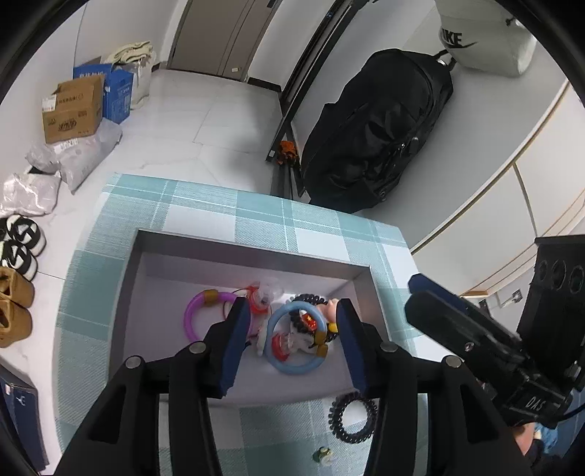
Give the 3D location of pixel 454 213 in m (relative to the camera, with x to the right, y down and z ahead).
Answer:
(0.310, -0.068, 0.344)

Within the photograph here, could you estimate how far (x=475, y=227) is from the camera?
391 millimetres

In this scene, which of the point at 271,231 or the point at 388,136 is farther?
the point at 388,136

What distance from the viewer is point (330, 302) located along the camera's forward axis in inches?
7.45

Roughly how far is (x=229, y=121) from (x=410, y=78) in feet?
3.915

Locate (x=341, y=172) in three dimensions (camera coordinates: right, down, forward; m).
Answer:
(0.108, -0.165, 0.458)

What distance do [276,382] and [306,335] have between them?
46mm

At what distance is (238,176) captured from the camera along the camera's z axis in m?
0.931

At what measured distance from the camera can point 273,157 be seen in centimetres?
103.1

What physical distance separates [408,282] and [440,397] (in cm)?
12.7

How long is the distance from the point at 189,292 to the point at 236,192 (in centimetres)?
13.9

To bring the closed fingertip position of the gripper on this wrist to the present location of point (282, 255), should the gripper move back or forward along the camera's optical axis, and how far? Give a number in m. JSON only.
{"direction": "forward", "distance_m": 0.026}

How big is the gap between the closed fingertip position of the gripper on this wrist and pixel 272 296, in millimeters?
55

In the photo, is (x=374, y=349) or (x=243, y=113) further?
(x=243, y=113)

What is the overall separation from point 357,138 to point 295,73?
5.969ft

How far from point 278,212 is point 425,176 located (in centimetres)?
35.2

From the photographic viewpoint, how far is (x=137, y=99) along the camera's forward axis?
34.55 inches

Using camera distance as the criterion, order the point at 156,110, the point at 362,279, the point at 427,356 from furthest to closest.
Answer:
the point at 156,110 → the point at 427,356 → the point at 362,279

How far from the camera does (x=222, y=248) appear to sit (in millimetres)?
142

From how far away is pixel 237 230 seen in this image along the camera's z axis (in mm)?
228

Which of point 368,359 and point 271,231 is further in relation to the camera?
point 271,231

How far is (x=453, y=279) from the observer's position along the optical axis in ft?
2.212

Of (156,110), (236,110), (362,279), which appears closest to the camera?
(362,279)

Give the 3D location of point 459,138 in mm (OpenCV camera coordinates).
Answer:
(335, -221, 314)

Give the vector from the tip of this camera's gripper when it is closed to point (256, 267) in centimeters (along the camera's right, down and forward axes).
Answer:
(-2.6, -2.2, 3.5)

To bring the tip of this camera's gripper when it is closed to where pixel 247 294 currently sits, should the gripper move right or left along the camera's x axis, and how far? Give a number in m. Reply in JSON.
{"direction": "left", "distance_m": 0.037}

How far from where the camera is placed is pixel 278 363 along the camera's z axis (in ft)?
0.520
